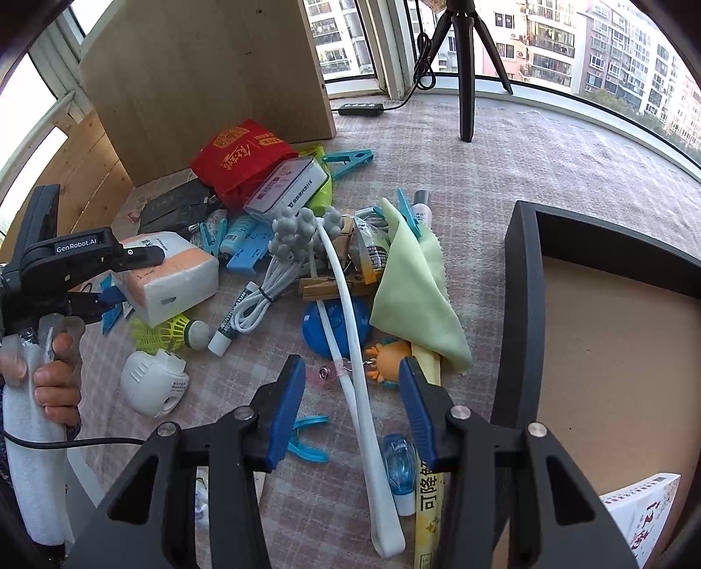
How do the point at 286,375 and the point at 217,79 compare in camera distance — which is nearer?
the point at 286,375

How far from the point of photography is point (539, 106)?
0.262 meters

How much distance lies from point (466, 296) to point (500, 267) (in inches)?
1.54

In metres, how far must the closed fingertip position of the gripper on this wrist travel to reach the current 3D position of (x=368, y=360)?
0.042

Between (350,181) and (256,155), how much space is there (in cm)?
10.7

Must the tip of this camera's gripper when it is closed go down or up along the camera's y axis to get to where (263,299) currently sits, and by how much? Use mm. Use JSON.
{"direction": "up", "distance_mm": 30}

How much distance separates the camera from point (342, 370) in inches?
6.57

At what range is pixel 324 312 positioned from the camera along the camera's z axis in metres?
0.188

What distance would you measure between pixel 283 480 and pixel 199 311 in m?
0.178

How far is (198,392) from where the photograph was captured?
0.202 meters

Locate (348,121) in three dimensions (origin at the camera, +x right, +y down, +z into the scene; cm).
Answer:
(-0.5, -24.0, 32.7)

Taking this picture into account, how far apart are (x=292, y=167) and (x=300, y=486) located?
0.866ft

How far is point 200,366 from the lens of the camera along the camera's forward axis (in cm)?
21.4

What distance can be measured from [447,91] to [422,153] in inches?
6.98

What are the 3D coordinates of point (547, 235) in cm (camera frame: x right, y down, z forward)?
(14.5, -4.1, 15.8)

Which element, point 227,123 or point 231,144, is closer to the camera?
point 231,144

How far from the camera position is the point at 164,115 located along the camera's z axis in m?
0.307

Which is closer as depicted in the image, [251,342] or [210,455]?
[210,455]

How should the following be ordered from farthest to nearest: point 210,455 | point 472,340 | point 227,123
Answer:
point 227,123, point 472,340, point 210,455

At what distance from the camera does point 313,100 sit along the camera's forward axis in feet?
0.889

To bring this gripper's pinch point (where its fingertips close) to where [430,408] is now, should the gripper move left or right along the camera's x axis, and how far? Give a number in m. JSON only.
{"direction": "right", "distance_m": 0.026}

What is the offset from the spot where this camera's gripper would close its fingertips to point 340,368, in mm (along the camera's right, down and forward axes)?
(-8, 13, 39)

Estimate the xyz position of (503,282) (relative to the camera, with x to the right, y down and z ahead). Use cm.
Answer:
(11.4, -0.7, 18.1)

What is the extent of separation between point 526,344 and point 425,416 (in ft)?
0.246

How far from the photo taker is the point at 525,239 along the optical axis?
14.0cm

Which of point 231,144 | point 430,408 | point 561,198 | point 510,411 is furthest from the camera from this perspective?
point 231,144

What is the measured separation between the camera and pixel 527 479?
1.99 inches
